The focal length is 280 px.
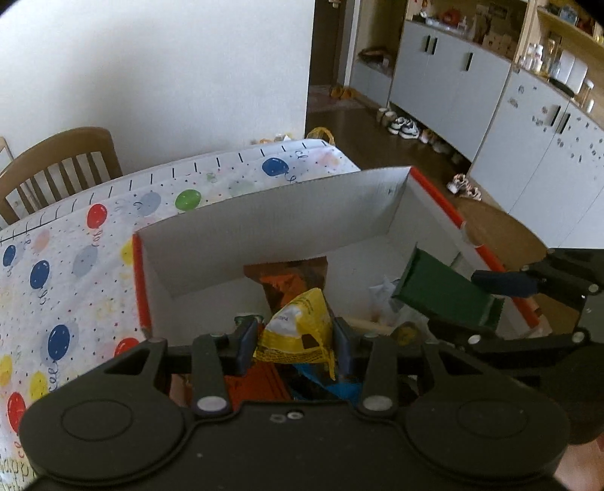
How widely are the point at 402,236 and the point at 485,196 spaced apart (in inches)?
66.44

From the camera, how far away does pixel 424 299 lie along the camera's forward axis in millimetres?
176

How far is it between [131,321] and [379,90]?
8.465 ft

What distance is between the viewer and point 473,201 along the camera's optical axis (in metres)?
0.379

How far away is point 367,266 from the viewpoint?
313 millimetres

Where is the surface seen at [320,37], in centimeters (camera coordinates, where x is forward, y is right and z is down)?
(204.5, 22.2, -206.4)

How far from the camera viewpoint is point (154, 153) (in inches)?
37.90

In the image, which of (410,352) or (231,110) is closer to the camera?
(410,352)

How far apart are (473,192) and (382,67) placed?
137.3 centimetres

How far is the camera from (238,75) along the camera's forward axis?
87.0 cm

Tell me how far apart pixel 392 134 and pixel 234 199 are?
7.170 feet

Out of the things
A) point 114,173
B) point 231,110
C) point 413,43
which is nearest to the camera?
point 114,173

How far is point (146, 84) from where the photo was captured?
0.740 meters

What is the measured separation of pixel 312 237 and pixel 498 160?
1.709 m

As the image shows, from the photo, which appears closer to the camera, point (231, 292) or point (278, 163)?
point (231, 292)

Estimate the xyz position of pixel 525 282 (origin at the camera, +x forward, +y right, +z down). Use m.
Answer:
(0.137, 0.148, 0.016)

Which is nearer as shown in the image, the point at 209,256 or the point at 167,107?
the point at 209,256

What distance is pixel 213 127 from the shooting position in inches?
39.43

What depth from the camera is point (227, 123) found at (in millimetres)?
1014

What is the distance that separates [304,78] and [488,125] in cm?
120.0

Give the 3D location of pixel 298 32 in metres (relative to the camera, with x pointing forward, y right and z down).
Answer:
(0.800, 0.005, -0.835)

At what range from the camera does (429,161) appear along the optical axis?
1824mm

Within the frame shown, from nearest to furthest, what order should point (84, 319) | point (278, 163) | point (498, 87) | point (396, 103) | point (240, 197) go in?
point (240, 197) < point (84, 319) < point (278, 163) < point (498, 87) < point (396, 103)
